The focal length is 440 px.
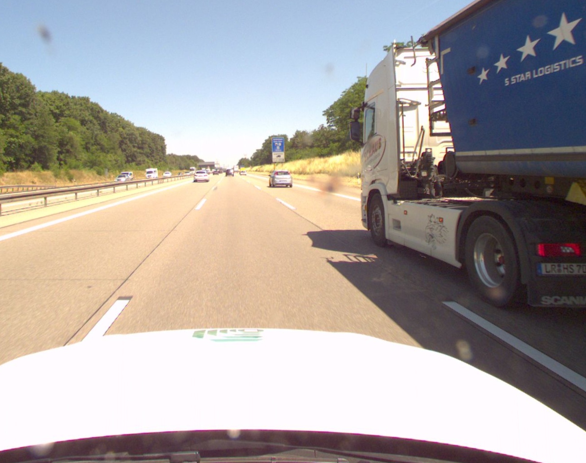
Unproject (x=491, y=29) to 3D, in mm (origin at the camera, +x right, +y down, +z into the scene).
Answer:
(2113, -2171, 4885)

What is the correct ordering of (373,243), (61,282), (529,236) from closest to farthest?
(529,236)
(61,282)
(373,243)

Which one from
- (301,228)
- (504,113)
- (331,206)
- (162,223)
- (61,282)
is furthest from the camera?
(331,206)

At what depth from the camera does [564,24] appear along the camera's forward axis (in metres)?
3.92

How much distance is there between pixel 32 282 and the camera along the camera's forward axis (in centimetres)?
575

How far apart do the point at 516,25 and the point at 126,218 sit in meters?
12.0

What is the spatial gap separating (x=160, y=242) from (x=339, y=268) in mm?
4061

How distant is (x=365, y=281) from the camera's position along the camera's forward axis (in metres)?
6.36

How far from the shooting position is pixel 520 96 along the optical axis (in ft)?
15.0

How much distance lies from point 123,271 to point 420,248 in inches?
177

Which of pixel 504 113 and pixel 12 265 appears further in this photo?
pixel 12 265

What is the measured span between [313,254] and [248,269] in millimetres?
1704

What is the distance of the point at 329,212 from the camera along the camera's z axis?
15678mm

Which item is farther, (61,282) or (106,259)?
(106,259)

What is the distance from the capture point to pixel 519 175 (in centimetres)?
533

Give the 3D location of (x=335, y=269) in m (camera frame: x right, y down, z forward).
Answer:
(0.59, 0.53, 7.02)

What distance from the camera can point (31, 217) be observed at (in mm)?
13756

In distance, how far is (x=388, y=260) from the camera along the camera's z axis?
7.70 m

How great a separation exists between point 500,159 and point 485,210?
3.47 feet

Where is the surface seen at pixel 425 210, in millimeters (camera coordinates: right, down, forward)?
(1866, -347, 6845)

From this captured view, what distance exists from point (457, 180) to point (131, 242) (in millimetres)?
6244

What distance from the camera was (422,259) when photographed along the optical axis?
25.9 ft

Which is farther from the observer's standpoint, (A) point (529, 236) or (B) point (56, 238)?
(B) point (56, 238)
